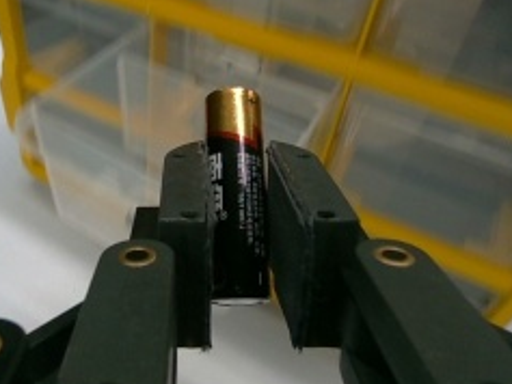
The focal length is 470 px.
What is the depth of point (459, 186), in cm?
24.7
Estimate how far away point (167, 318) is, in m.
0.056
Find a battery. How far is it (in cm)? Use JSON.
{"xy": [234, 186], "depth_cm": 8.9}
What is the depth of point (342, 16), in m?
0.230
